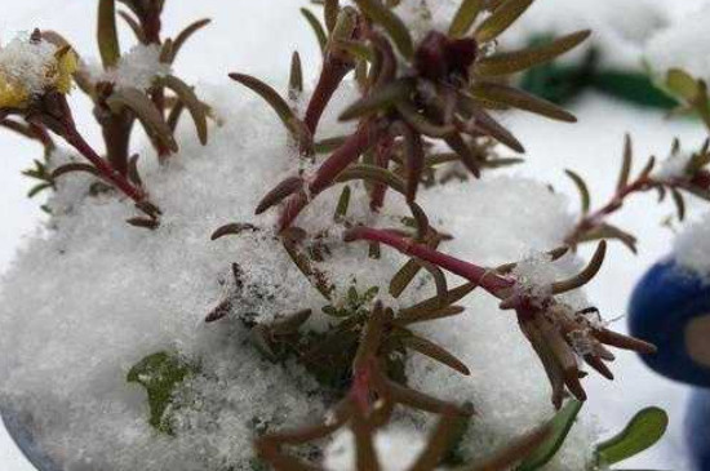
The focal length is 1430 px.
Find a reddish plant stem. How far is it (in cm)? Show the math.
Location: (434, 258)
Opposite edges: (351, 229), (511, 287)
Span in pixels = sqrt((511 - 351)^2 + (287 - 229)^2) = 170 px
Real span: about 2.7 cm
Distance from the camera = focal length * real span / span in pixels = 1430 * 2.7 / 170 = 22.7 cm
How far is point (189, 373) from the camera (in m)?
0.240
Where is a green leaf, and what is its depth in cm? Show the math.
Location: (528, 56)
Opposite edges: (476, 72), (589, 35)
Span in pixels = sqrt((589 - 476)^2 + (72 - 35)^2) = 119 px
Real span: about 1.8 cm
Distance from the camera = focal length * real span / span in pixels = 1430 * 1.8 / 119 = 21.6 cm
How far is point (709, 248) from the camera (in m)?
0.295
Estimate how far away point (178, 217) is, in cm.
26.2
